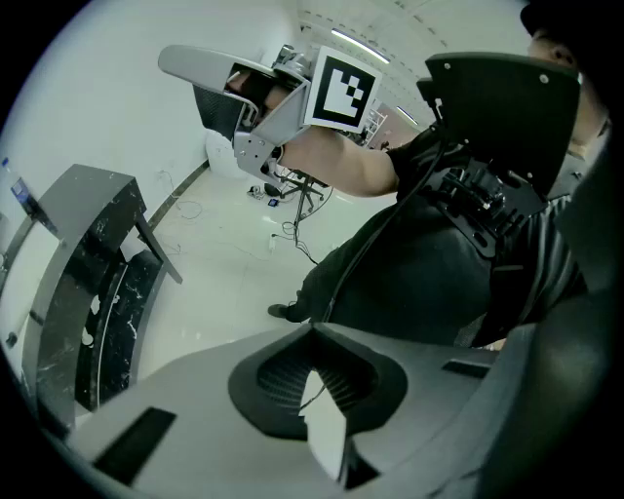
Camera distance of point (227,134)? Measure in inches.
Approximately 5.1 inches.
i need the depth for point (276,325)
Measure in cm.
Point (276,325) sits about 122.7 centimetres away.
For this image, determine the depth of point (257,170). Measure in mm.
145 millimetres.
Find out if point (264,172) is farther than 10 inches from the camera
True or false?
False.
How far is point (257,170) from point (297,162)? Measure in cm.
Estimated: 5.3 centimetres.
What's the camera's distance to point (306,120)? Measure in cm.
Point (306,120) sits about 9.5 centimetres away.
